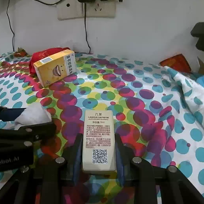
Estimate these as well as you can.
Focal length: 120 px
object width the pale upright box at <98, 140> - 2.8 centimeters
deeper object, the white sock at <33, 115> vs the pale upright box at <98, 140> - The white sock
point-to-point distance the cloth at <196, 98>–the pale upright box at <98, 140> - 17.9 centimeters
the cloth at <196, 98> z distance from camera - 15.4 centimeters
